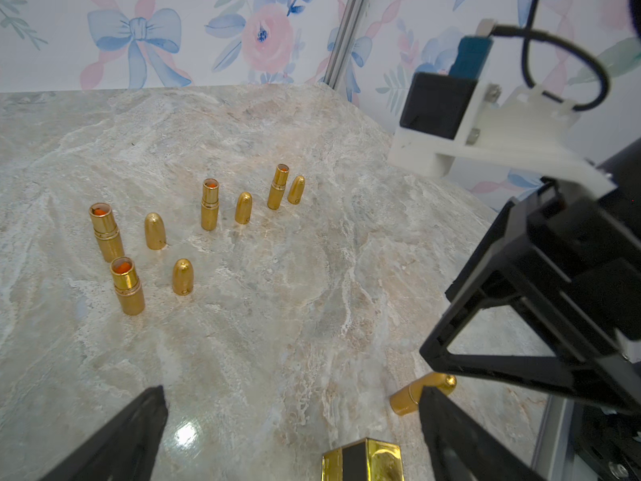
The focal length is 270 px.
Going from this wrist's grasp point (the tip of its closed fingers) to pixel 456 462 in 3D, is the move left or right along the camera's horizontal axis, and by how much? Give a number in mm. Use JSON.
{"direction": "right", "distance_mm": 49}

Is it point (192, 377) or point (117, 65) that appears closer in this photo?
point (192, 377)

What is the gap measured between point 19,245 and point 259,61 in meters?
0.564

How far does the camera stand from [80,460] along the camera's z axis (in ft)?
0.181

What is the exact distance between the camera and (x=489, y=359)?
0.480 ft

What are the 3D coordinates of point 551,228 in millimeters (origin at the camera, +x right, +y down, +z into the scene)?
(85, -4, 110)

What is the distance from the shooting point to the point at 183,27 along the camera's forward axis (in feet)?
1.515

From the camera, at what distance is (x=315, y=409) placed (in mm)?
234

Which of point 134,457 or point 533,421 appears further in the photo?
point 533,421

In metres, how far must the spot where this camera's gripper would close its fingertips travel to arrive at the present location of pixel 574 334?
0.103

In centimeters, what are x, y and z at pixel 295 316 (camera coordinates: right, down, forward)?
(-2.8, 7.6, 28.4)

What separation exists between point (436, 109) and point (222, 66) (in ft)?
1.857

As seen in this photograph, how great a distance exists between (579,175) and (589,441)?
33.4 centimetres

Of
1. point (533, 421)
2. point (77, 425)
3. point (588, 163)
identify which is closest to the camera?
point (588, 163)

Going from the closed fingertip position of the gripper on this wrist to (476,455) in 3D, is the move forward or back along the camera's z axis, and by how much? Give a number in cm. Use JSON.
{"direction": "back", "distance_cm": 2.3}

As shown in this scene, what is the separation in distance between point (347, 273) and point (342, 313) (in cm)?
5.7

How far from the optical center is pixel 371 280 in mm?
356

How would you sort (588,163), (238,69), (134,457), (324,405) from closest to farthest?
(134,457)
(588,163)
(324,405)
(238,69)

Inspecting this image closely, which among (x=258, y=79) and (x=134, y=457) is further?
(x=258, y=79)

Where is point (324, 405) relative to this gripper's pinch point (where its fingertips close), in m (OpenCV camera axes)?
(0.012, 0.085, 0.144)

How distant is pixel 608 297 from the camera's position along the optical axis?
4.02 inches

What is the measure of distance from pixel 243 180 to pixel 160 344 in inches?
9.47

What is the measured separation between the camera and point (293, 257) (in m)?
0.334

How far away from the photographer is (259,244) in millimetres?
327

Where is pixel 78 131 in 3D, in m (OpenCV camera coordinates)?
(-0.330, -0.140, 0.336)

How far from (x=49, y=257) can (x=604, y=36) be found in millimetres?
800

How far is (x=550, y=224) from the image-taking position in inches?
4.33
